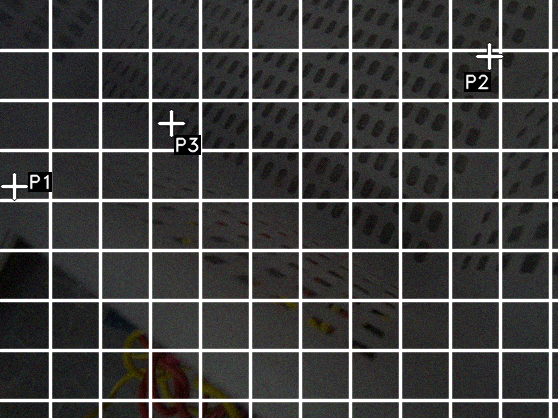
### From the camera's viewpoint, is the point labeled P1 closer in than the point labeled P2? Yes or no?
yes

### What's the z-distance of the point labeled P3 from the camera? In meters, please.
0.220 m

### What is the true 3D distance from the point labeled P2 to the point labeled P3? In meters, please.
0.197 m

